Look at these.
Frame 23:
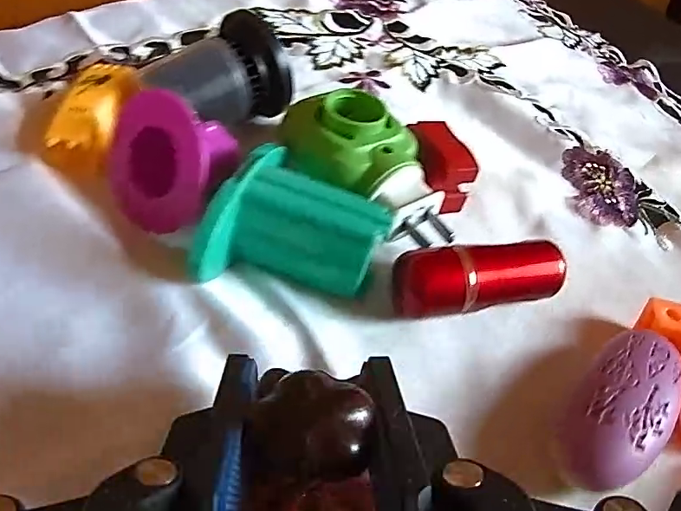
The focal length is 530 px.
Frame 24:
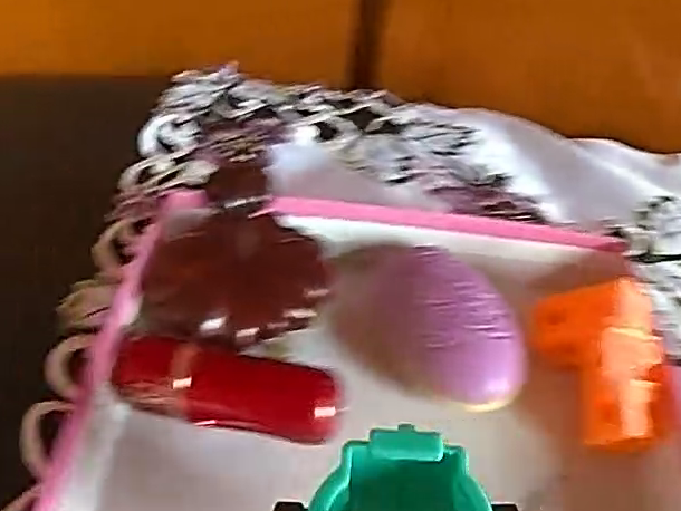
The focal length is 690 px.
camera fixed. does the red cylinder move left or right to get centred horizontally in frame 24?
right
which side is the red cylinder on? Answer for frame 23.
right
